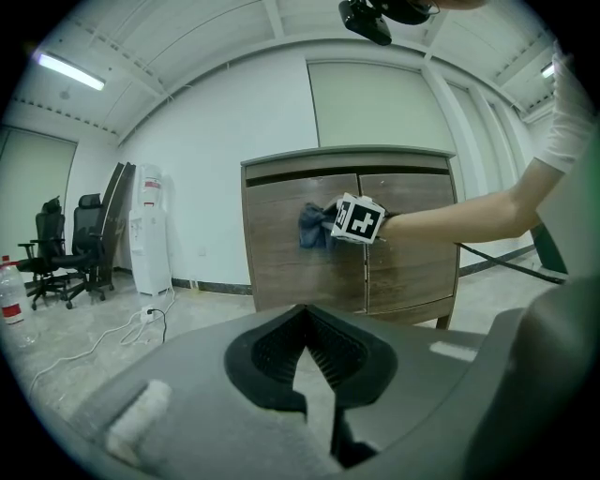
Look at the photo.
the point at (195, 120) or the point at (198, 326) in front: point at (198, 326)
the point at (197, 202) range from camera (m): 1.08
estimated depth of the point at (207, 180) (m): 1.05
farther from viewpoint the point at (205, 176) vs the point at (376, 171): point at (205, 176)
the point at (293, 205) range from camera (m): 0.42
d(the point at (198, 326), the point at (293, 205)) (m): 0.85
